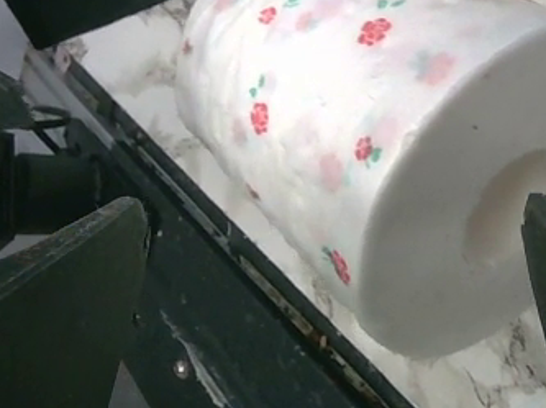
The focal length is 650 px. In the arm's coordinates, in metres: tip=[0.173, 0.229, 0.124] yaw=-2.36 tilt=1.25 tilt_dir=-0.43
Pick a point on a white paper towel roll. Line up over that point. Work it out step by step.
White paper towel roll: at (384, 97)
Spot straight below the gripper: (346, 212)
Error right in the picture ≈ 0.012 m
Error up in the picture ≈ 0.026 m
Picture right, in the arm's axes = (cos(yaw), sin(yaw)) = (cos(-2.36), sin(-2.36)) = (-0.710, -0.704)
Picture up, in the arm's axes = (-sin(yaw), cos(yaw)) = (0.704, -0.710)
Move = error right × picture right + error up × picture up = 0.012 × (-0.710, -0.704) + 0.026 × (0.704, -0.710) = (0.010, -0.027) m
Goal = tip + move = (0.173, 0.229) + (0.010, -0.027) = (0.183, 0.202) m
Length of the move = √(0.010² + (-0.027)²) = 0.029 m
Lined up to begin with (within 0.02 m)? 0.029 ≥ 0.02, so no
